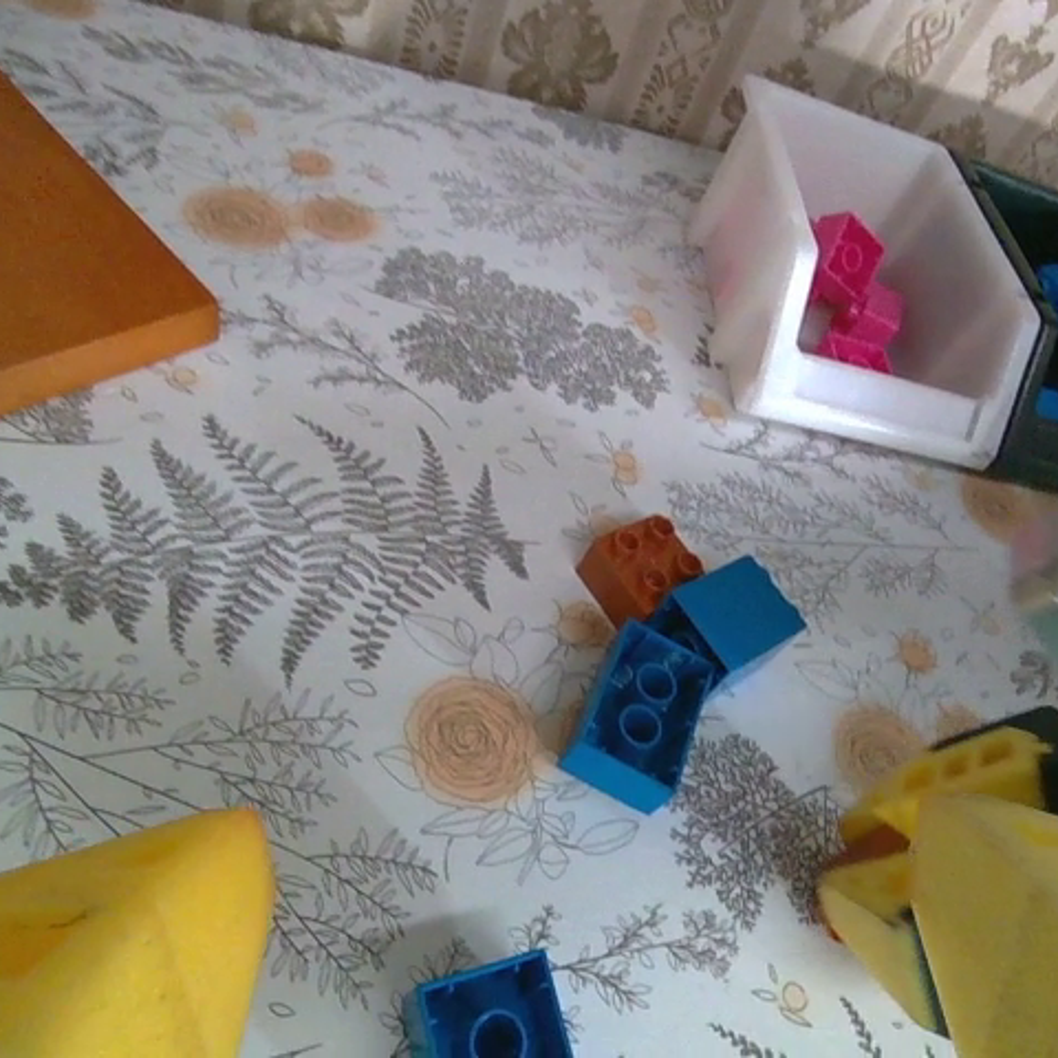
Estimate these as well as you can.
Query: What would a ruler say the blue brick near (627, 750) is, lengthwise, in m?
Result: about 0.050 meters
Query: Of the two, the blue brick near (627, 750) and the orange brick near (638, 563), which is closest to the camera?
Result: the blue brick
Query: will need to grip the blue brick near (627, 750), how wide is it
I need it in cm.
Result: about 3.2 centimeters
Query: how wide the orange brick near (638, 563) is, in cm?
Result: about 3.6 centimeters
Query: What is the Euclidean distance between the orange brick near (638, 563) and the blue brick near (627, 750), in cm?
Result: about 6.8 centimeters
